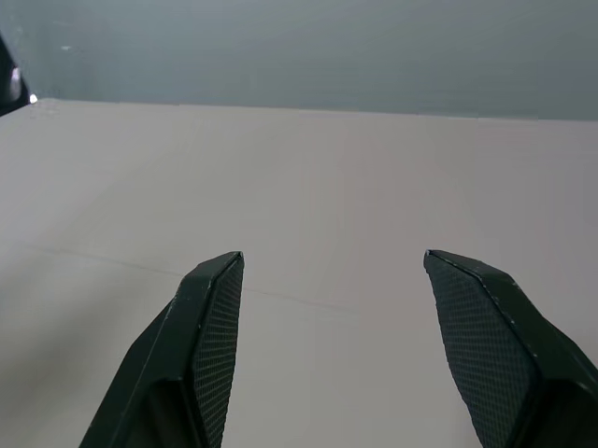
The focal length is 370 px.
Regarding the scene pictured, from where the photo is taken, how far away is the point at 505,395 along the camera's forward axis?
0.214 feet

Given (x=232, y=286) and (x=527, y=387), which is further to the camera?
(x=232, y=286)

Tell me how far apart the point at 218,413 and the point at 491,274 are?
0.205ft

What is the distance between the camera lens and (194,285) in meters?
0.076

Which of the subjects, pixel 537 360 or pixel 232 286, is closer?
pixel 537 360

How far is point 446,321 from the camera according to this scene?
9.0 centimetres

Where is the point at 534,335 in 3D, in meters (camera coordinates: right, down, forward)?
(0.042, 0.019, 0.063)

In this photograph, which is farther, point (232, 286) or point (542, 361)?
point (232, 286)

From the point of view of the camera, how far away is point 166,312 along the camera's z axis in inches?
2.83

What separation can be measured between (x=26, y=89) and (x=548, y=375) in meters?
1.181

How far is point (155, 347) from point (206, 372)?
10 mm

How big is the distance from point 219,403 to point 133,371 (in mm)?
20

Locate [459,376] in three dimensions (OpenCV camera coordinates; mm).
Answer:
(37, 34, 82)

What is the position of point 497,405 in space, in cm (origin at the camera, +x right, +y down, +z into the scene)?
(3.8, 3.4, 6.7)

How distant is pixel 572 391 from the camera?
0.057m

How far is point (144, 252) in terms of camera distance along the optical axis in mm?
361

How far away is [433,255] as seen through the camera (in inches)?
3.87

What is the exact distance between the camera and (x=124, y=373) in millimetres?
61

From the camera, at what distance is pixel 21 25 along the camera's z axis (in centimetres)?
86.1

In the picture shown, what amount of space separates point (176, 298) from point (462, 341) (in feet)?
0.204
